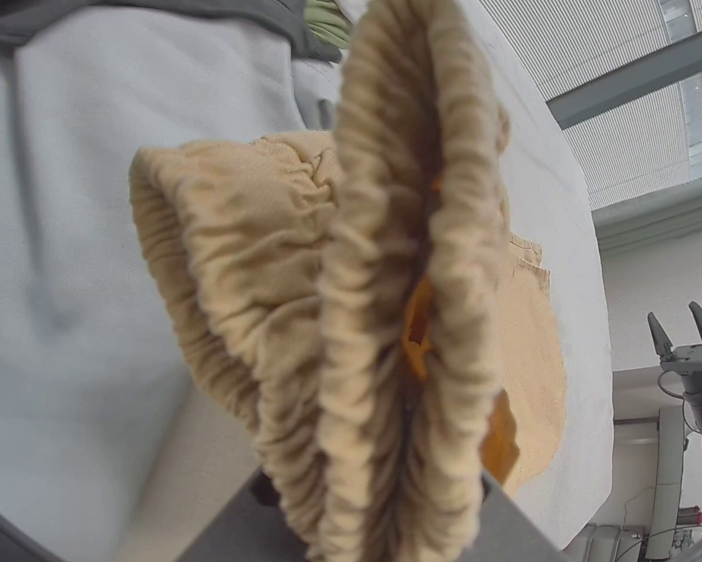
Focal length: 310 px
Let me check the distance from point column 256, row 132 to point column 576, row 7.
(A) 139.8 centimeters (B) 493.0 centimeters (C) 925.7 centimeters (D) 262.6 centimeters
(A)
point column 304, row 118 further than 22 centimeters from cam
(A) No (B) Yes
(A)
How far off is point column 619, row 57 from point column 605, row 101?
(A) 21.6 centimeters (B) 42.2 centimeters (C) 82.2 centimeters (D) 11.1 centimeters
(A)
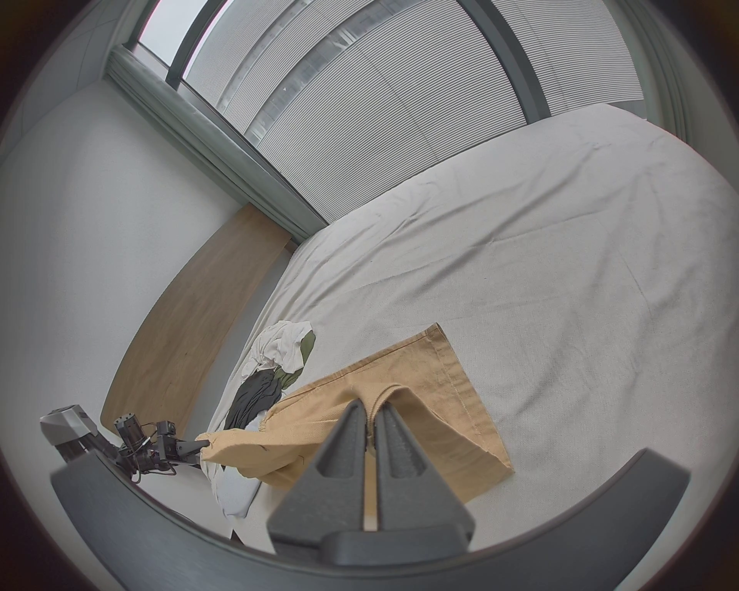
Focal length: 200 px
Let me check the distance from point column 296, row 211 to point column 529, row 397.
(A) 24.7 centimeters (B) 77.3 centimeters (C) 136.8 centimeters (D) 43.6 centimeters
(C)
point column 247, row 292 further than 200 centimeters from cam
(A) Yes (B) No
(B)
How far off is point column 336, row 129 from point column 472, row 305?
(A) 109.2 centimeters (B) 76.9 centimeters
(A)
